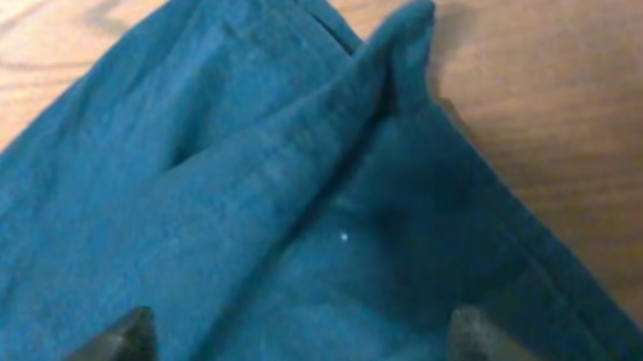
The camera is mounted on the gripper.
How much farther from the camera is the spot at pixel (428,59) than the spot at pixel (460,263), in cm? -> ~4.0 cm.
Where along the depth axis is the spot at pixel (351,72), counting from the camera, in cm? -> ~22.5 cm.
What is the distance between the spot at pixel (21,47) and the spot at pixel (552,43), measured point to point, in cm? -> ~35.5 cm.
